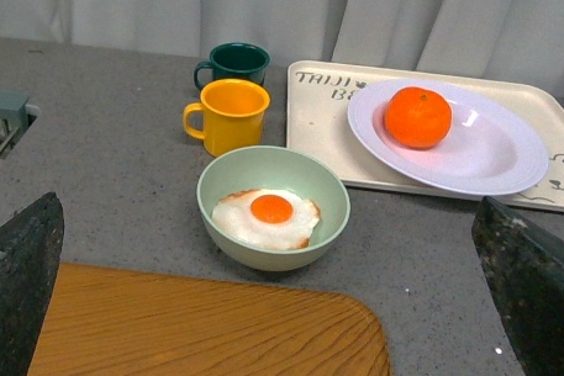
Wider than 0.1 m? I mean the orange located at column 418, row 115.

Nope

